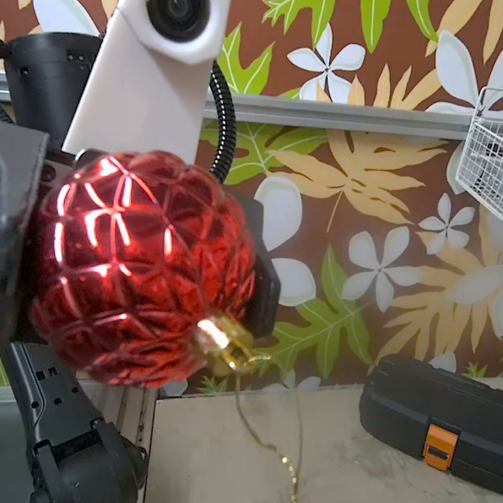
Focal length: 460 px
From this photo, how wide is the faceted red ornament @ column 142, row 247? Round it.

5 cm.

